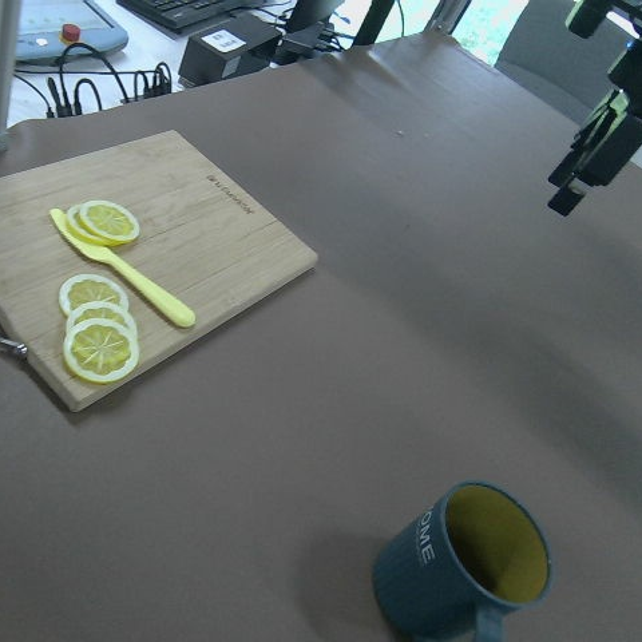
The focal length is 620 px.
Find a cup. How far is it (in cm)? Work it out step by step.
Location: (475, 587)
Endpoints: (413, 522), (504, 612)
Span in pixels = sqrt((504 - 413)^2 + (612 - 522)^2) = 128 px
Physical span ≈ 7.6 cm
Depth = focal length * physical span / span in pixels = 620 * 7.6 / 128 = 36.8 cm
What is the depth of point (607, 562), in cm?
54.4
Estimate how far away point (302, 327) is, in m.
0.615
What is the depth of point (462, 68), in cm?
133.0
